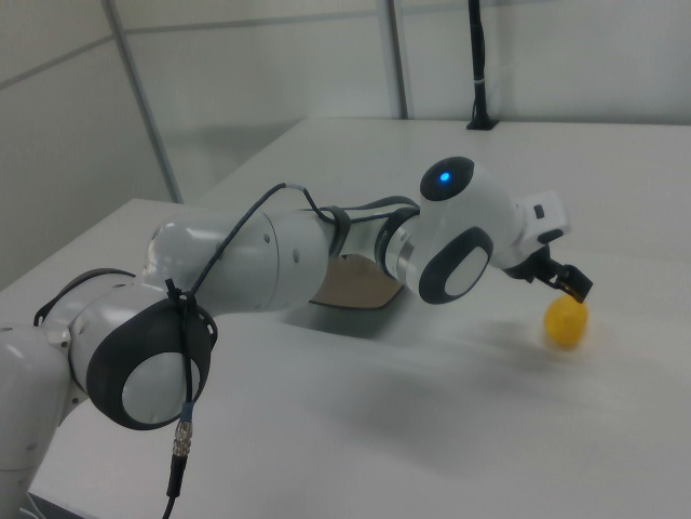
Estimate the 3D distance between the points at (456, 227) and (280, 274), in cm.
24.5
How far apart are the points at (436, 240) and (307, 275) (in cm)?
19.5
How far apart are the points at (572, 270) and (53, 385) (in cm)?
66.6
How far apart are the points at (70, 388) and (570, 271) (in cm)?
64.8
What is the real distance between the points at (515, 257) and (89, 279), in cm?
52.6
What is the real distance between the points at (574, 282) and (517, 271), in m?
0.09
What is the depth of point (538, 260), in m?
0.90
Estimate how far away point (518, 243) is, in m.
0.85
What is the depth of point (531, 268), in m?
0.90
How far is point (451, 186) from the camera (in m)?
0.77
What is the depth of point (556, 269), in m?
0.92
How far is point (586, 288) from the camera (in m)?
0.93
